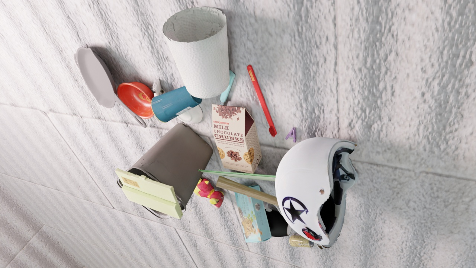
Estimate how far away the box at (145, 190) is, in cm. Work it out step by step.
Opposite edges: (115, 169), (181, 217)
Physical size ≈ 22.3 cm
Apparent size = √((181 − 115)² + (217 − 169)²) = 82 px
Focal length ≈ 340 px
Distance = focal length × physical size / apparent size = 340 × 22.3 / 82 = 92.5 cm
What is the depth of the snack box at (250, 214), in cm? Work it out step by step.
Opposite edges: (244, 195), (256, 242)
Physical size ≈ 15.7 cm
Apparent size = √((256 − 244)² + (242 − 195)²) = 49 px
Distance = focal length × physical size / apparent size = 340 × 15.7 / 49 = 108.9 cm
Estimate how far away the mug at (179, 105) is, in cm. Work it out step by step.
Opposite edges: (159, 120), (200, 98)
Physical size ≈ 12.5 cm
Apparent size = √((200 − 159)² + (120 − 98)²) = 47 px
Distance = focal length × physical size / apparent size = 340 × 12.5 / 47 = 90.4 cm
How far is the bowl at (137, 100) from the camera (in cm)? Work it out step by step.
Opposite edges: (119, 84), (153, 116)
Physical size ≈ 13.8 cm
Apparent size = √((153 − 119)² + (116 − 84)²) = 47 px
Distance = focal length × physical size / apparent size = 340 × 13.8 / 47 = 99.8 cm
